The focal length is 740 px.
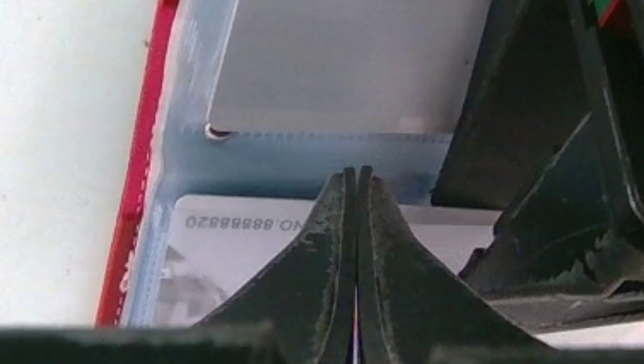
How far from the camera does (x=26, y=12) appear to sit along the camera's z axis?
12.3 cm

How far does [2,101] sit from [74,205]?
2.6 cm

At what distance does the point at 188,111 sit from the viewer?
137 mm

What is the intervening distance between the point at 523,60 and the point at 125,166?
79 millimetres

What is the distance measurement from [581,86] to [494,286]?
0.04 meters

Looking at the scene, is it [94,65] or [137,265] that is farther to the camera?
[137,265]

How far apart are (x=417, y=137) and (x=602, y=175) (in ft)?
0.24

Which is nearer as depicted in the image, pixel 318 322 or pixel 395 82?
pixel 318 322

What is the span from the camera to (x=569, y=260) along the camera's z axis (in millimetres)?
97

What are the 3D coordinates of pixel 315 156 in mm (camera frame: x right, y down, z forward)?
(-1, -6, 154)

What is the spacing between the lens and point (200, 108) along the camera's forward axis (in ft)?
0.43

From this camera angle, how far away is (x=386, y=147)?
158 millimetres

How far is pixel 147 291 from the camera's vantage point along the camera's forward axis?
0.16 meters

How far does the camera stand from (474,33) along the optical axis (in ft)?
0.47

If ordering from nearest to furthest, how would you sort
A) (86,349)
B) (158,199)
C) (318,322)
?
(86,349)
(318,322)
(158,199)

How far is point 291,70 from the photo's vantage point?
132 mm

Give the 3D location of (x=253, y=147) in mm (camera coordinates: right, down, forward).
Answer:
(-13, -7, 147)

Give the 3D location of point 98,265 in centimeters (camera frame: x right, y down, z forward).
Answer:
(-4.6, 1.7, 15.7)

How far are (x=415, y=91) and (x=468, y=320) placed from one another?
7.7 cm

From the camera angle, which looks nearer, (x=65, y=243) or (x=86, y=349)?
(x=86, y=349)

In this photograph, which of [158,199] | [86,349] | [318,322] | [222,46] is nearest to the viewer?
[86,349]

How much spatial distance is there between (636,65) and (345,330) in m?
0.05

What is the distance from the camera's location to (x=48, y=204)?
0.14 m
